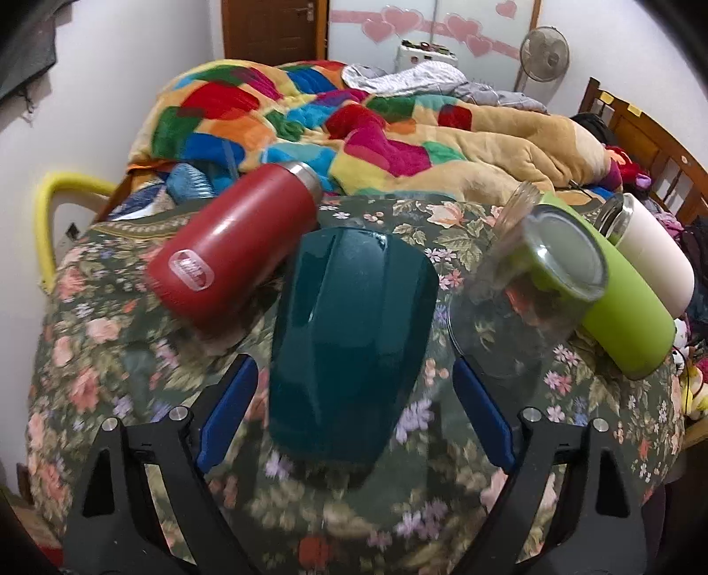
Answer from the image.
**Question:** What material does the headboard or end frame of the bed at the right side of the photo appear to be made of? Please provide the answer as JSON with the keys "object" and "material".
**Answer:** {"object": "bed frame", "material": "wood"}

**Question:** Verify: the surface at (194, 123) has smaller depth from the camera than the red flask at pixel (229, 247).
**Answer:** no

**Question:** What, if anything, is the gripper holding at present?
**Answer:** Nothing; it is not holding anything

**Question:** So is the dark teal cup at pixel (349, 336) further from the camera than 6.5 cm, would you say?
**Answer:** yes

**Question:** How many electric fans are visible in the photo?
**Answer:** One fan

